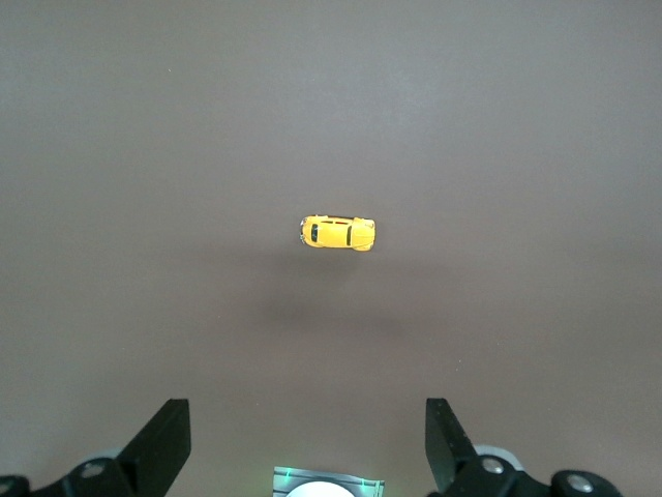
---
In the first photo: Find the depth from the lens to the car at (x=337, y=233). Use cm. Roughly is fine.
Looks like 57 cm.

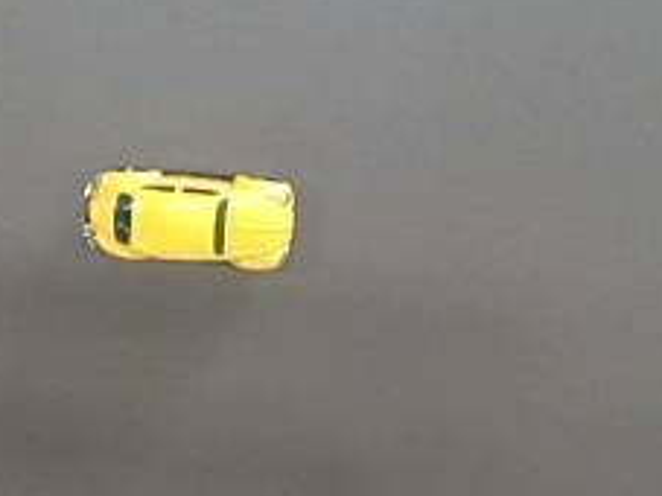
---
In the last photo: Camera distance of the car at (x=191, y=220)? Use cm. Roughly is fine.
57 cm.

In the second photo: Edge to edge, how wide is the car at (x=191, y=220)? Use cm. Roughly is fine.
Probably around 4 cm.

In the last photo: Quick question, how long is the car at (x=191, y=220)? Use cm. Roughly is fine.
around 11 cm

